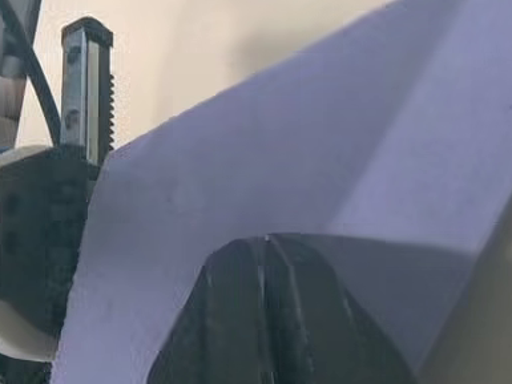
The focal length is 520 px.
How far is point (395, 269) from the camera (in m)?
0.093
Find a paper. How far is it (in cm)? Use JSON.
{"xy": [388, 141], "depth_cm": 9.8}
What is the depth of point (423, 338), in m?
0.090
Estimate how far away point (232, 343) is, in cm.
6.4
